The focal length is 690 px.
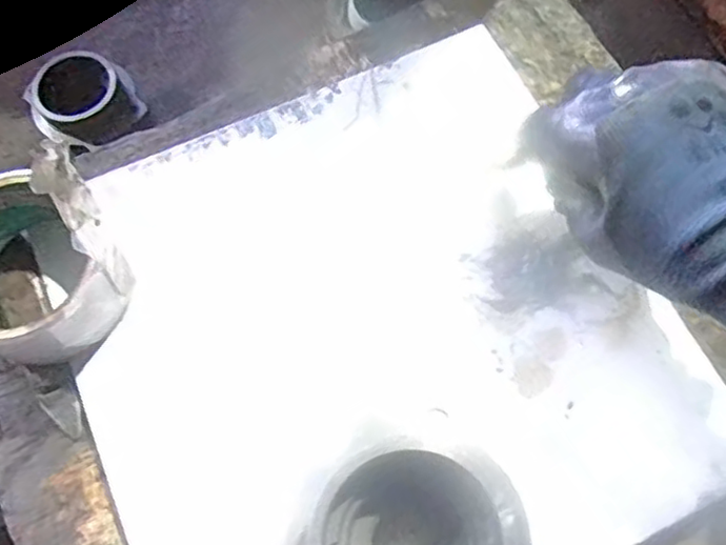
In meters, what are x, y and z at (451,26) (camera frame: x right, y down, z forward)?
(0.057, -0.158, 0.444)

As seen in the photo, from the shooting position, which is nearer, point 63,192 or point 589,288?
point 63,192

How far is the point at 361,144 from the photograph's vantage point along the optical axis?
0.406 meters

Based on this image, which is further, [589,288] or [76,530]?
[589,288]

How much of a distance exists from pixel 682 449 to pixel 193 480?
0.797 ft

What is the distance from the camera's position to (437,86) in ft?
1.363

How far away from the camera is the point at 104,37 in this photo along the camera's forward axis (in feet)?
2.503

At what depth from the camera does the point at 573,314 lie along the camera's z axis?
36.9 centimetres

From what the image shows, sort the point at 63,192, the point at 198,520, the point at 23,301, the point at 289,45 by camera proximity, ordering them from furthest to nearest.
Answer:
1. the point at 289,45
2. the point at 23,301
3. the point at 198,520
4. the point at 63,192

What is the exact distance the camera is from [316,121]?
409mm

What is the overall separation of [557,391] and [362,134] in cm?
18.2

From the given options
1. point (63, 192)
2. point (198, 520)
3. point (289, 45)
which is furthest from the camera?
point (289, 45)

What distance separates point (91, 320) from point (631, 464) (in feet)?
0.922

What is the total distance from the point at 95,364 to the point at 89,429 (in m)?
0.033

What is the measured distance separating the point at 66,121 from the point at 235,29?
0.212m

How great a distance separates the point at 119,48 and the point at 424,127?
489 mm

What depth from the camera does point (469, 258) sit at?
37.9 cm

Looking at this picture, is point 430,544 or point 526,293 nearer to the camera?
point 430,544

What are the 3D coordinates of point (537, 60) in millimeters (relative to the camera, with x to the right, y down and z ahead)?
(110, -134, 435)

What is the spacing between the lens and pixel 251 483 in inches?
13.42

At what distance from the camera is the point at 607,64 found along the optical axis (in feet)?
1.425

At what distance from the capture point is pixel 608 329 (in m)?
0.365

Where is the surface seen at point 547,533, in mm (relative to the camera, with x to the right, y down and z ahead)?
(87, 123, 324)
